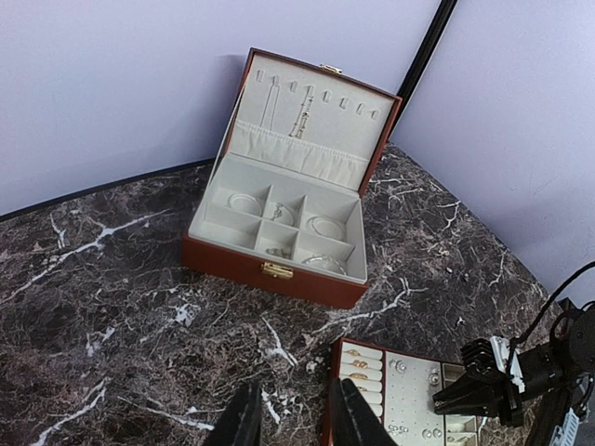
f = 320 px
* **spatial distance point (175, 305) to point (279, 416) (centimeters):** 17
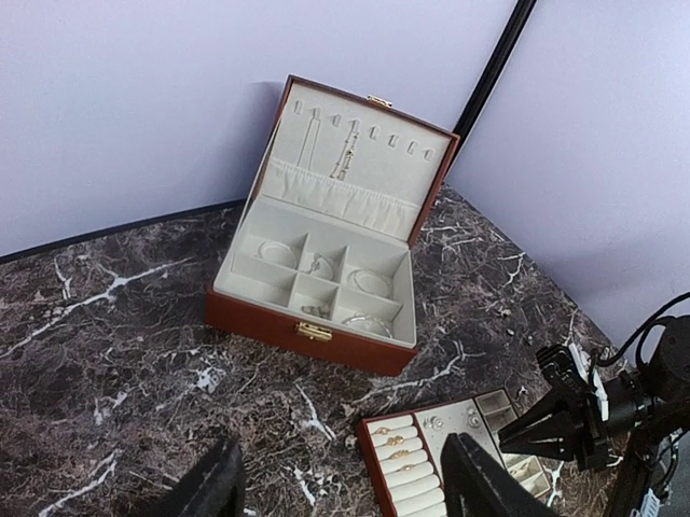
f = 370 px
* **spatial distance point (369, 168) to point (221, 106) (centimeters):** 21
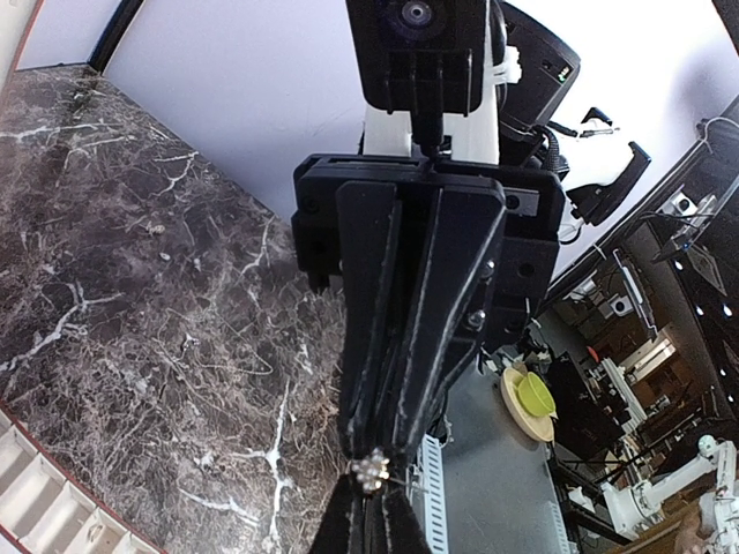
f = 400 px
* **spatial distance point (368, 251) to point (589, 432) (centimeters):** 389
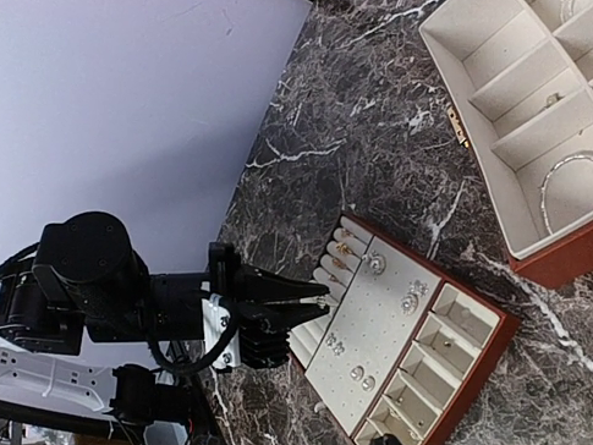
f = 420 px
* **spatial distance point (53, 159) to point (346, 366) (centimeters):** 59
